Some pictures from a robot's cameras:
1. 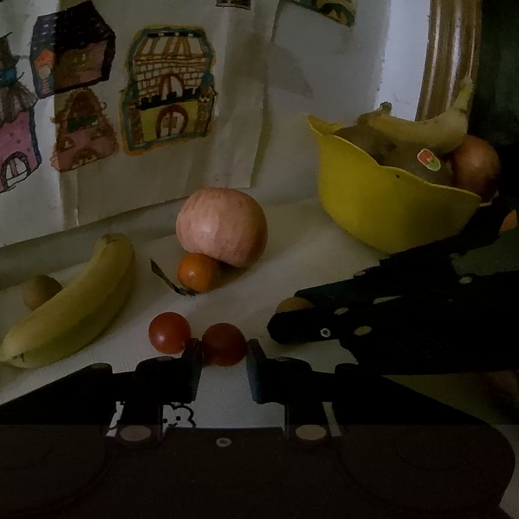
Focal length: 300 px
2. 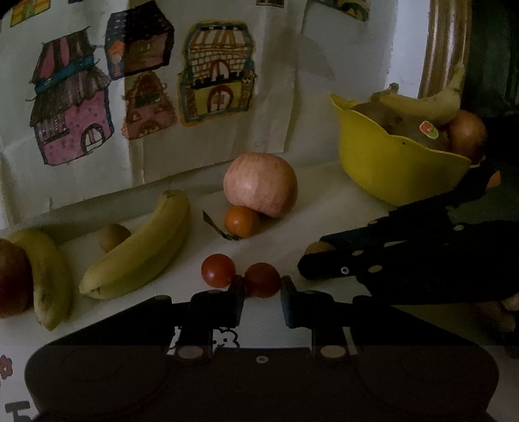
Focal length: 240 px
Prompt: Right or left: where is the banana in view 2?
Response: left

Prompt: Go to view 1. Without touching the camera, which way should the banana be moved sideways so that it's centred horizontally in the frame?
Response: right

